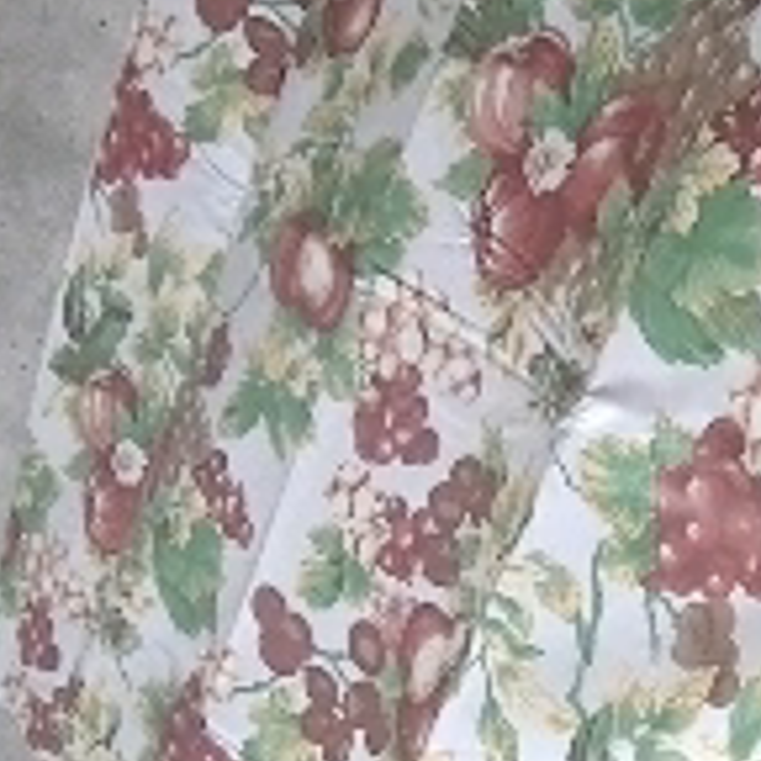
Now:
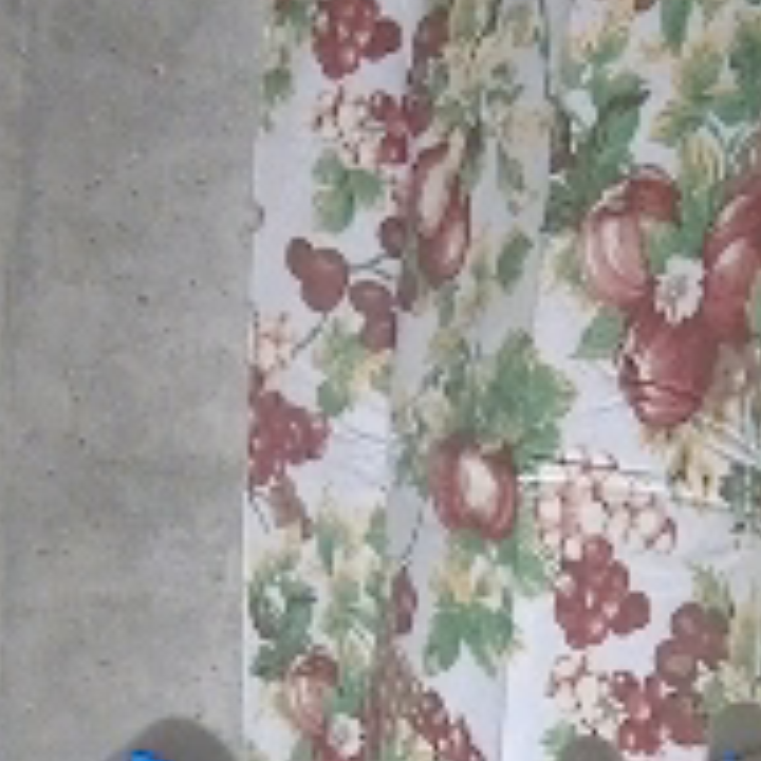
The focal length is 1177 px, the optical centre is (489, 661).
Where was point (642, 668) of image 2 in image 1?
[415, 500]
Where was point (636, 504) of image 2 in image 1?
[453, 348]
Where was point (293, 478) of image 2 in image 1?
[141, 189]
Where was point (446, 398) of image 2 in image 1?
[309, 173]
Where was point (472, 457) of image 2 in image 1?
[318, 242]
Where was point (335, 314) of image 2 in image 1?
[225, 39]
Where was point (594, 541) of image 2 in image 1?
[406, 368]
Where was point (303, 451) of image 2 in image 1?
[158, 166]
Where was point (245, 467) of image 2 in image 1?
[95, 157]
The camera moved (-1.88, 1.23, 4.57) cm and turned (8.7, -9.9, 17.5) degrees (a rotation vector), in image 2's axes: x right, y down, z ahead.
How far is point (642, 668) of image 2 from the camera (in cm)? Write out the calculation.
In image 1: (415, 500)
Lens distortion: small, but non-square pixels can throw off triangulation
Depth ≈ 66.1 cm
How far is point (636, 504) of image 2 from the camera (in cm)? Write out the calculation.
In image 1: (453, 348)
Lens distortion: small, but non-square pixels can throw off triangulation
Depth ≈ 65.0 cm
